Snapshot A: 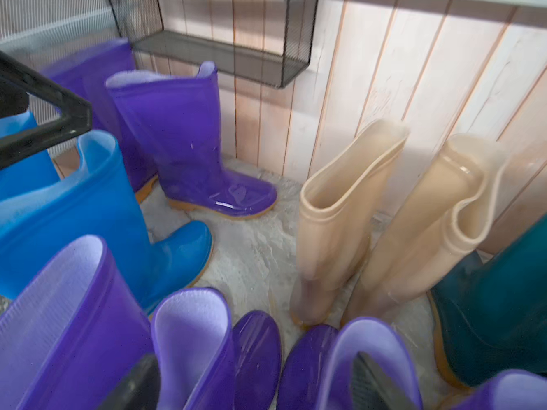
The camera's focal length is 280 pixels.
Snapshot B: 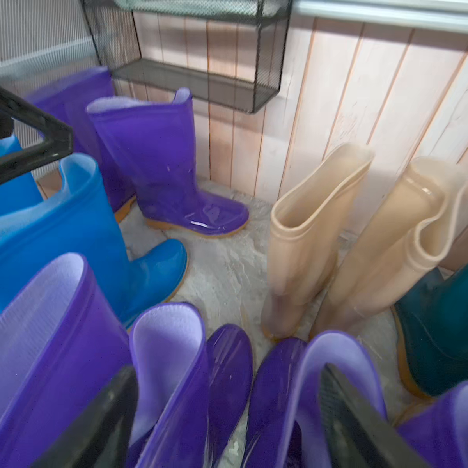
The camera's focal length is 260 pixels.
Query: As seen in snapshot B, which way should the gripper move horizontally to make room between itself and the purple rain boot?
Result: Right
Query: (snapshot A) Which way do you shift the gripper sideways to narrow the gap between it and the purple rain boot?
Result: Left
